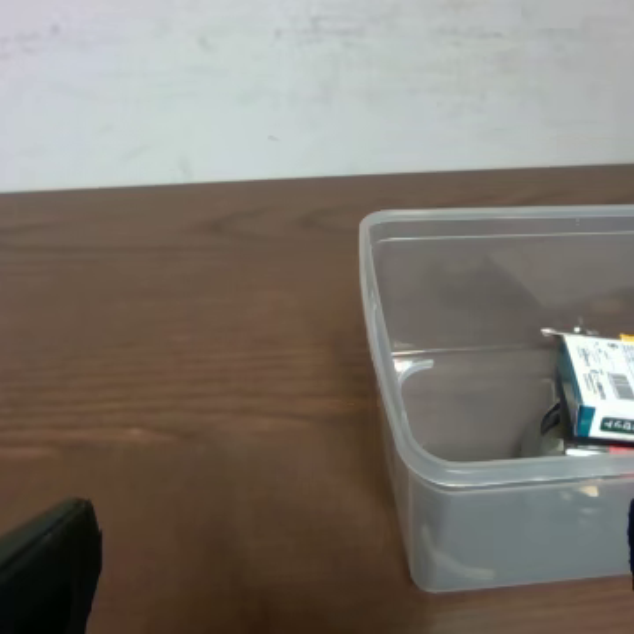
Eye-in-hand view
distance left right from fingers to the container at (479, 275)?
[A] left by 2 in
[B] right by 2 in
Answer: B
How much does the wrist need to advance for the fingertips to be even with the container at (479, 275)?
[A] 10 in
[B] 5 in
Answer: A
